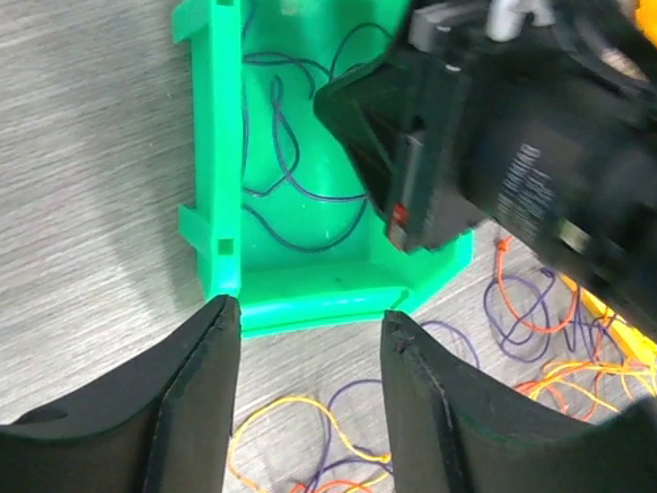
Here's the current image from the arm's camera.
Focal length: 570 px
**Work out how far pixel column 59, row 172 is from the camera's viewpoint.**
Approx. 25.4 centimetres.

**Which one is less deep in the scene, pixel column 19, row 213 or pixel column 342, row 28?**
Pixel column 19, row 213.

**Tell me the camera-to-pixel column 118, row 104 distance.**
Approx. 26.0 centimetres.

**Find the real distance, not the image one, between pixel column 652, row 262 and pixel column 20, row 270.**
Approx. 24.8 centimetres.

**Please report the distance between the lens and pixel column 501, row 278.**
Approx. 37.9 centimetres.

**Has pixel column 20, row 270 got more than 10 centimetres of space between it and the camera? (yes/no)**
Yes.

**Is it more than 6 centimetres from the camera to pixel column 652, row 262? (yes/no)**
Yes.

